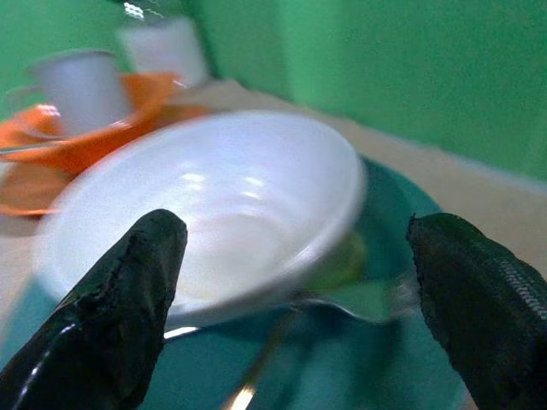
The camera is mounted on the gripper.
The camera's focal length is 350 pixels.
Query: How long would a straight line from the surface at <132, 387> to the surface at <356, 394> be?
Result: 3.5 inches
Query: As seen in the photo, which lies farther from the camera: the surface at <435, 215> or the surface at <183, 48>?
Result: The surface at <183, 48>
Query: Work out how far the surface at <474, 248> is from the surface at <435, 215>.
Result: 0.7 inches
Query: How far away does the surface at <125, 276> sit from the point where this was shot?
Result: 2.7 inches
Query: What's the range from the camera to the surface at <356, 394>?
Result: 5.0 inches
Query: Camera distance of the surface at <132, 387>?
Result: 2.7 inches
Query: Say whether the surface at <474, 248> is located less than 4 inches from the camera that shot this.
Result: Yep
Query: Compute the depth of the surface at <146, 361> in camera coordinates.
Result: 2.8 inches
